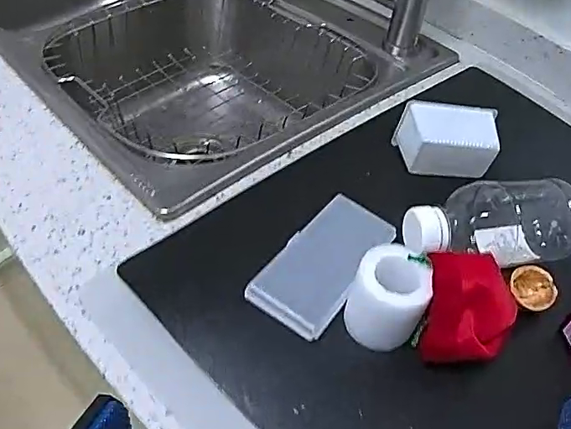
Ignoring how they appear in the image, which is bigger: the white box at pixel (441, 140) or the tape roll?
the white box
Within the camera frame, is the tape roll situated up or down from the white lid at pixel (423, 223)?
down
In this wrist photo, which way must the white lid be shifted sideways to sit at the horizontal centre?
left
Considering only the vertical axis of the image, is the white lid down or up from the white box at pixel (441, 140)?
down
